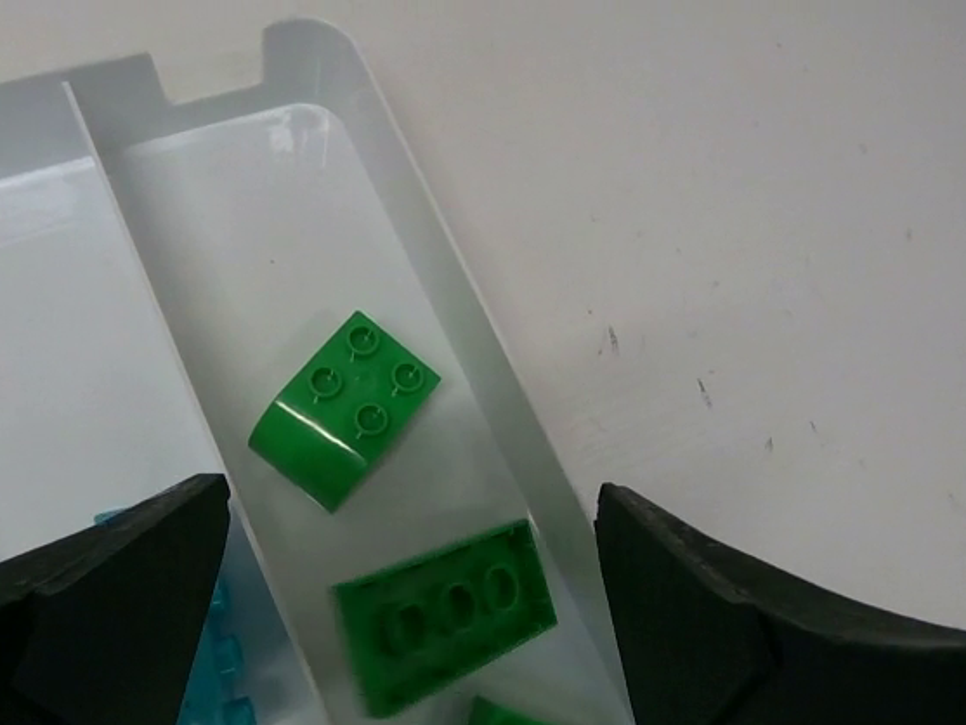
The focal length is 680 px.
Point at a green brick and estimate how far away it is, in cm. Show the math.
Position in the image: (432, 616)
Edge pixels: (349, 655), (545, 585)
Apparent span = sqrt((545 - 349)**2 + (655 - 585)**2) = 208 px
Real span ~ 5.8 cm
Distance = focal length * real span / apparent span = 680 * 5.8 / 208 = 19.0 cm
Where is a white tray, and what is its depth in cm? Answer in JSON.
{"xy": [51, 203], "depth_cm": 20.4}
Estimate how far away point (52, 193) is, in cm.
20.5
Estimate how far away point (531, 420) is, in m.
0.193
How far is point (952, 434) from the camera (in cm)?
24.9
